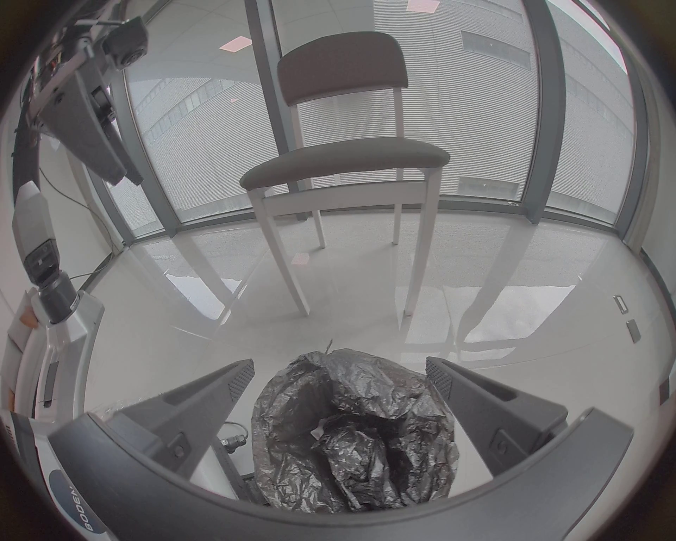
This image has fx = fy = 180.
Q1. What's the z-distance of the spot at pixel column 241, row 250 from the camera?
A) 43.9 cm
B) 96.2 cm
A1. B)

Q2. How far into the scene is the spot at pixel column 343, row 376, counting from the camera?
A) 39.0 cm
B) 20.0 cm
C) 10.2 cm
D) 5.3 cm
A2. B)

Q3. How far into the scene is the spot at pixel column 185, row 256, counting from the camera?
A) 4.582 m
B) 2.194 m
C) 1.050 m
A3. C)

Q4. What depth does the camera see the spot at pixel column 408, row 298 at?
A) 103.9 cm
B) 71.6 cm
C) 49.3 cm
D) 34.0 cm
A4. C)

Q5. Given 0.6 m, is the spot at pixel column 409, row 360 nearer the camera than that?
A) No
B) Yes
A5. B)

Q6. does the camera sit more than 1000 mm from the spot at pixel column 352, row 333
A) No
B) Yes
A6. A)

